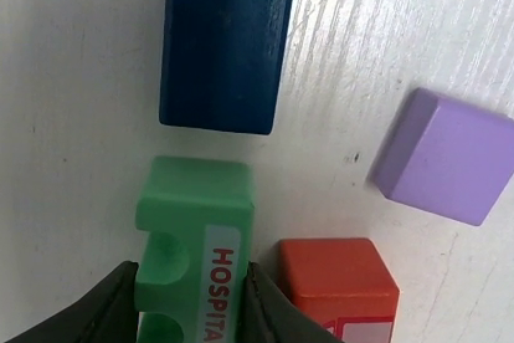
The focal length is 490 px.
Rotate the picture 90 degrees clockwise. Does the red-orange block @ (334, 287) end up above or below the purple block @ (455, 154)? Answer: above
Would a robot that believes the red-orange block @ (334, 287) is further left than the flat blue block @ (230, 19) in this view be mistaken? Answer: yes
With scissors working down from the picture's top, which of the green block @ (199, 200) or the flat blue block @ (230, 19) do they reach first? Answer: the flat blue block
